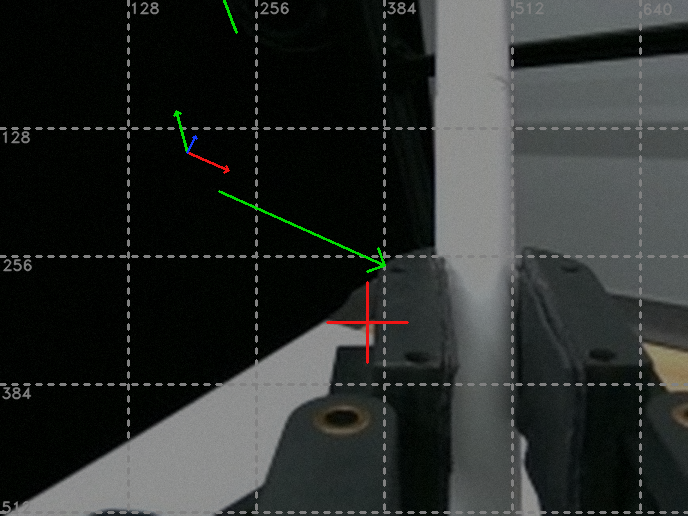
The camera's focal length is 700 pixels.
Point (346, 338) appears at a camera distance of 0.52 meters.
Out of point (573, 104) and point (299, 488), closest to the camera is point (299, 488).
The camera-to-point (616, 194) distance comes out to 1.45 meters.
